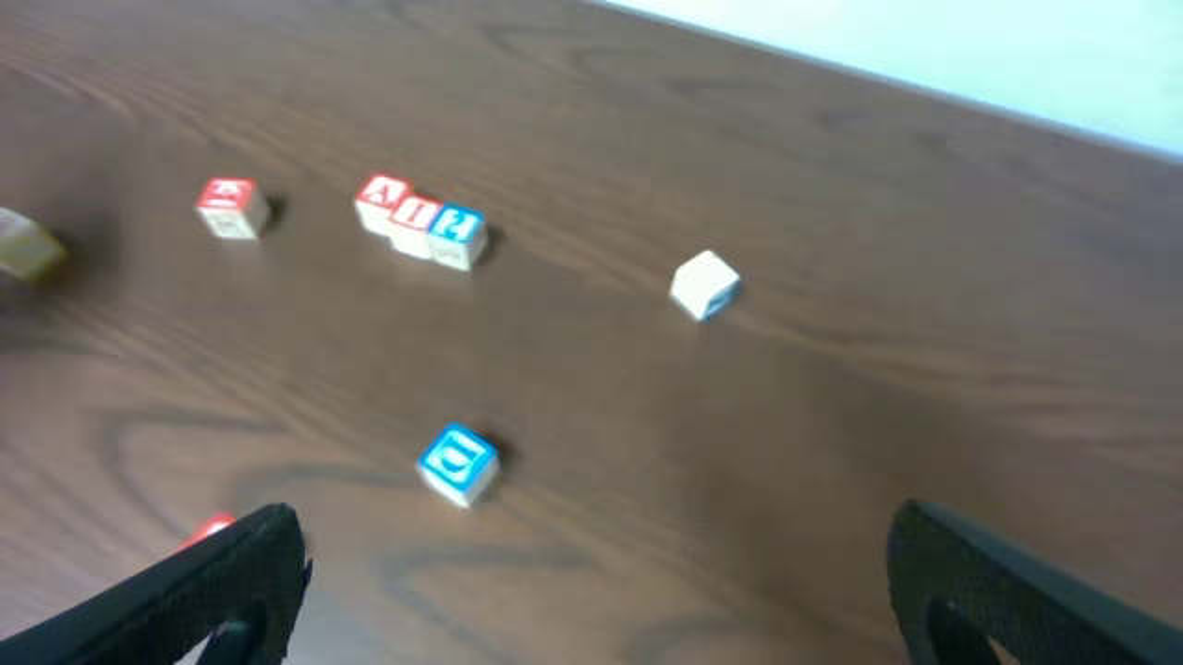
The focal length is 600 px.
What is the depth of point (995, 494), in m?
0.354
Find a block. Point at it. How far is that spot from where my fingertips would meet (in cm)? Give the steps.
Where the fingertips would meet: pixel (584, 550), depth ~ 9.5 cm
Block: pixel (457, 462), depth ~ 31.8 cm
Forward = object depth - fingertip depth = 31.8 - 9.5 = 22.3 cm
Right of the fingertips ~ -6.8 cm
Down from the fingertips ~ 3.6 cm
Straight-line distance = sqrt(forward**2 + right**2 + down**2) = sqrt(22.3**2 + (-6.8)**2 + 3.6**2) = 23.6 cm
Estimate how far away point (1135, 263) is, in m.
0.462
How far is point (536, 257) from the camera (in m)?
0.434
